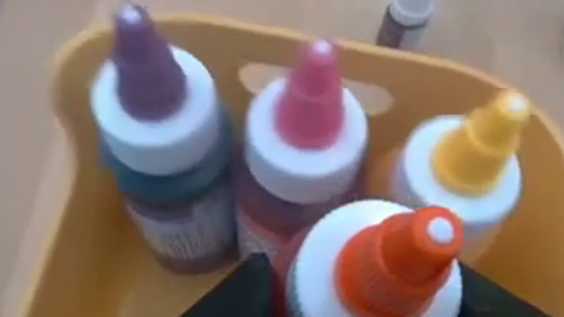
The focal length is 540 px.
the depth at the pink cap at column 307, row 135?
Roughly 4.4 inches from the viewpoint.
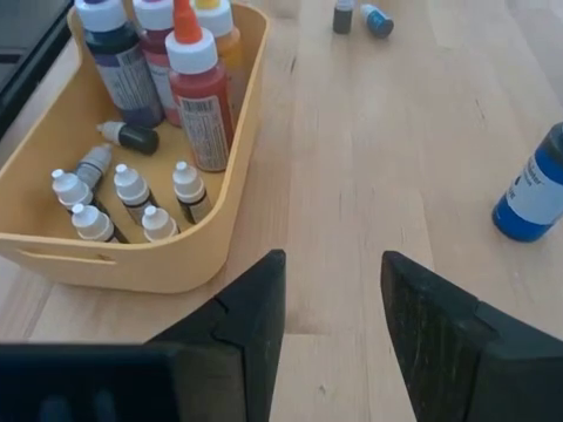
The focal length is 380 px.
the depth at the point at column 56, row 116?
Roughly 10.0 inches from the viewpoint.
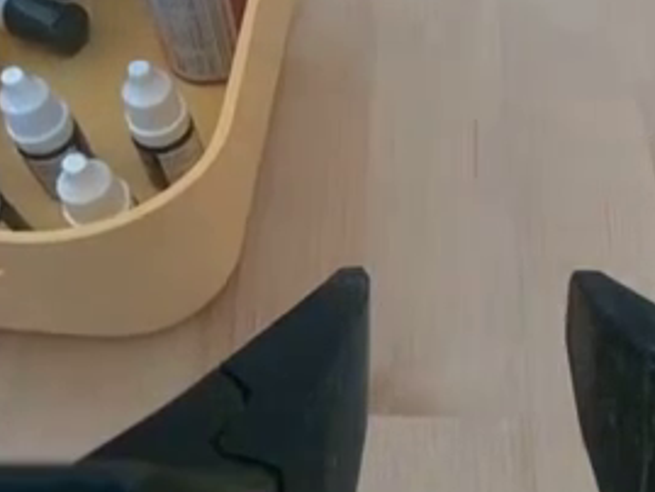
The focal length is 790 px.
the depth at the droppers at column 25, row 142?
Roughly 8.9 inches from the viewpoint.
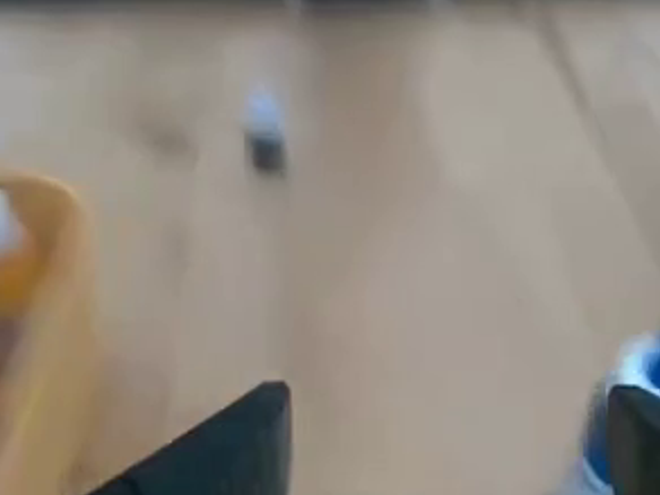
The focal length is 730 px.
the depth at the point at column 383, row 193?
Roughly 15.9 inches from the viewpoint.
